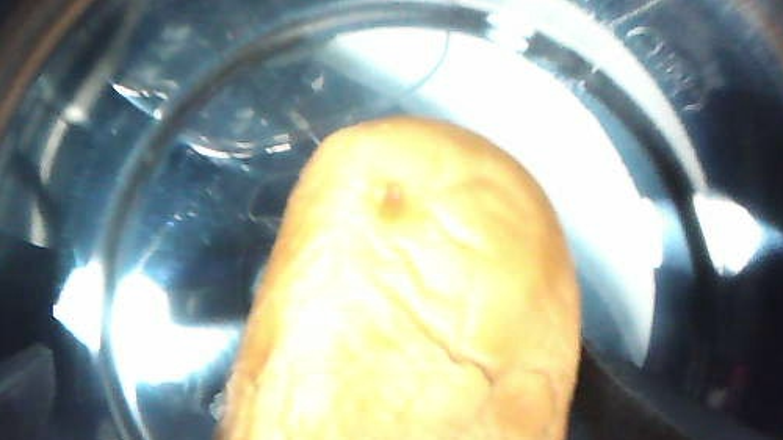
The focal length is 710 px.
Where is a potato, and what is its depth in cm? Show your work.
Location: (401, 387)
Edges: (244, 332), (570, 394)
Size in the image = √((570 - 244)² + (394 - 332)²) = 332 px
True size ≈ 4.7 cm
Distance from the camera = focal length · true size / size in the image = 710 · 4.7 / 332 = 10.1 cm
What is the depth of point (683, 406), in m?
0.10
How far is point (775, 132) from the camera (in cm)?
13.5
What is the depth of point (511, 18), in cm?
15.3
